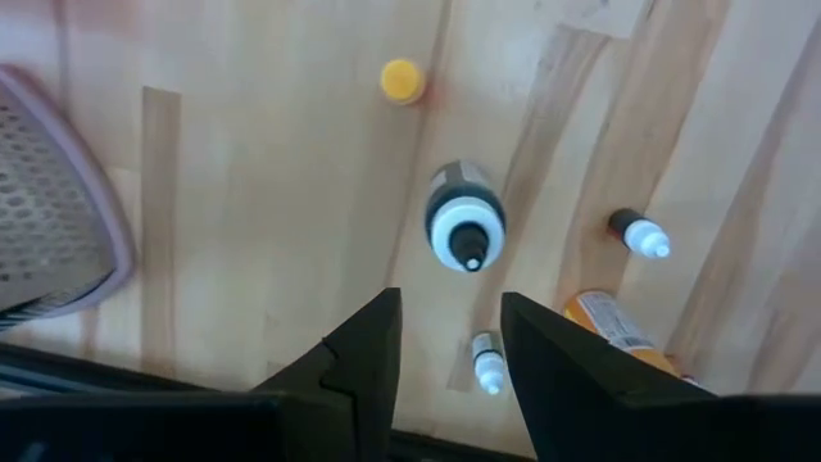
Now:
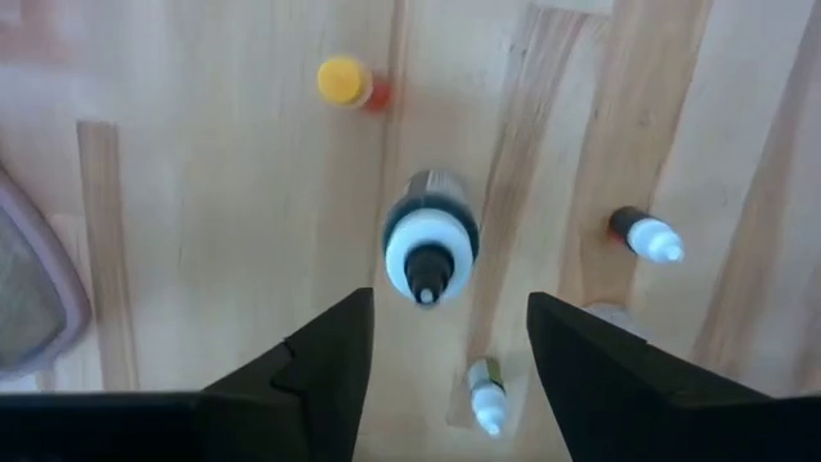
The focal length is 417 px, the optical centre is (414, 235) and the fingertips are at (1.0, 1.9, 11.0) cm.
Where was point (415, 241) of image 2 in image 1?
[459, 220]
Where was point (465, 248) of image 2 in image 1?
[497, 229]
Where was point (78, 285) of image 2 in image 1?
[129, 235]
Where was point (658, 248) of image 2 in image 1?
[649, 246]
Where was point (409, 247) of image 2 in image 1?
[454, 225]
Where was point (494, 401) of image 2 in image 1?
[495, 366]
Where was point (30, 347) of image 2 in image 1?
[83, 288]
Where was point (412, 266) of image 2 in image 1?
[457, 240]
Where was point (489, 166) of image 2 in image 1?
[509, 163]
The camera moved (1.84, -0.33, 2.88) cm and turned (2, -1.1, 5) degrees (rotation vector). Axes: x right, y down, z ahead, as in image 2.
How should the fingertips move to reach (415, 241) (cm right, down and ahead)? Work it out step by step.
In image 1: (459, 220)
Lens distortion: small
Corrected for the turn = (459, 220) rotated by (-2, 1.1, -5) degrees = (466, 230)
Parallax in x = 466 - 415 = 51 px
Pixels from centre = 466 - 414 = 52 px
Depth = (focal length * move right - pixels from centre * move ahead) / parallax = (417 * 1.84 - 52 * 2.88) / 51 = (767.28 - 149.76) / 51 = 617.52 / 51 = 12.1 cm
Right of the camera = (x - centre x) * depth / focal length = (415 - 414) * 12.1 / 417 = 0.0 cm
Down from the camera = (y - centre y) * depth / focal length = (241 - 235) * 12.1 / 417 = 0.2 cm
From the fingertips = (right, down, depth) - fingertips = (0.0, 0.2, 12.1) - (1.0, 1.9, 11.0) = (-1.0, -1.7, 1.1) cm
Would the fingertips close on that exact spot? no
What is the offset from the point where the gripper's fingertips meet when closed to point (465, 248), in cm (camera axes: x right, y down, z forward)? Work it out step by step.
In image 1: (497, 229)
Lens distortion: small
Corrected for the turn = (497, 229) rotated by (-2, 1.1, -5) degrees = (505, 236)
Parallax in x = 505 - 465 = 40 px
Pixels from centre = 505 - 414 = 91 px
Depth = (focal length * move right - pixels from centre * move ahead) / parallax = (417 * 1.84 - 91 * 2.88) / 40 = (767.28 - 262.08) / 40 = 505.2 / 40 = 12.6 cm
Right of the camera = (x - centre x) * depth / focal length = (465 - 414) * 12.6 / 417 = 1.5 cm
Down from the camera = (y - centre y) * depth / focal length = (248 - 235) * 12.6 / 417 = 0.4 cm
From the fingertips = (right, down, depth) - fingertips = (1.5, 0.4, 12.6) - (1.0, 1.9, 11.0) = (0.5, -1.5, 1.6) cm
Would the fingertips close on that exact spot? no
